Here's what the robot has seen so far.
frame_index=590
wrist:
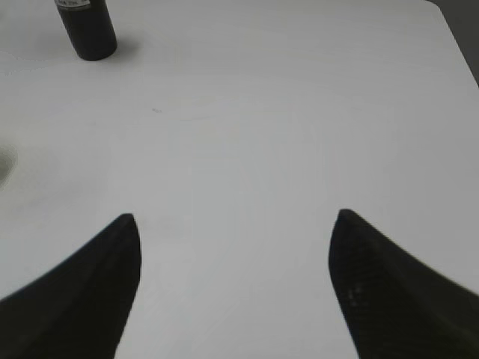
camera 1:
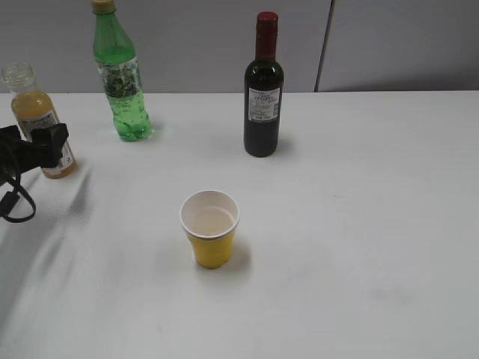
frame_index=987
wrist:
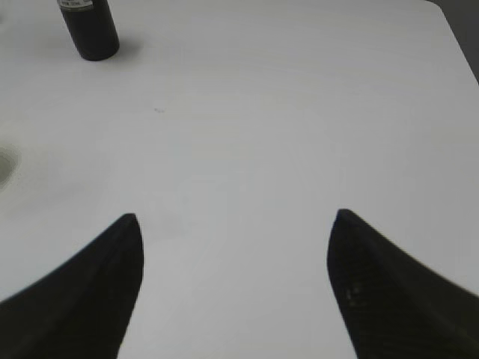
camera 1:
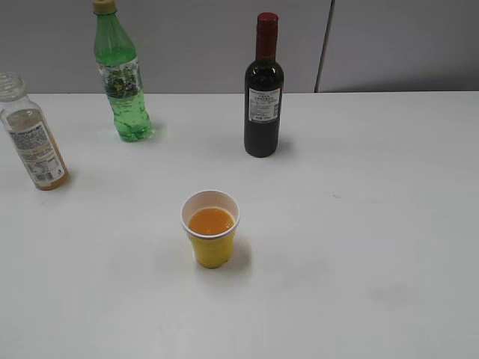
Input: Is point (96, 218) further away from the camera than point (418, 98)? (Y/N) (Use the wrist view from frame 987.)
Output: N
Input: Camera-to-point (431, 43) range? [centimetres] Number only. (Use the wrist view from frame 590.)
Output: 52.7
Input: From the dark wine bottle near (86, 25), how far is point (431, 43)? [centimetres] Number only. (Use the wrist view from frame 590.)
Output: 46.8
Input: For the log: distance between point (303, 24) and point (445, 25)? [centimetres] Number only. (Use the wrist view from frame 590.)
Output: 21.1
